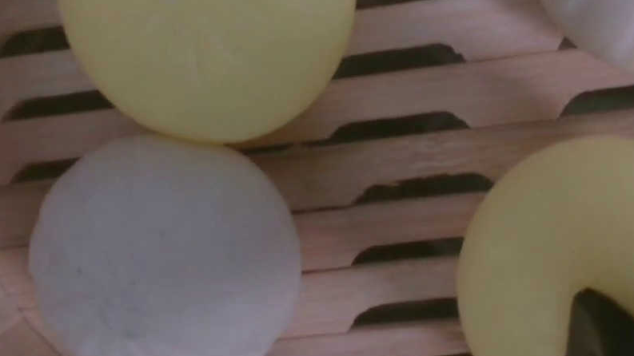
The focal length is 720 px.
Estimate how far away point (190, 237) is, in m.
0.13
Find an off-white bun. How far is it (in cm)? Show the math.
Pixel: (167, 247)
Edges: (30, 242), (297, 290)
Apparent size = √((297 − 30)² + (290 − 242)²) = 271 px
Actual size ≈ 5.0 cm
Distance from the camera = focal length × actual size / apparent size = 720 × 5.0 / 271 = 13.3 cm
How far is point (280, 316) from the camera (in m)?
0.14
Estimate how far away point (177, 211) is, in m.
0.13
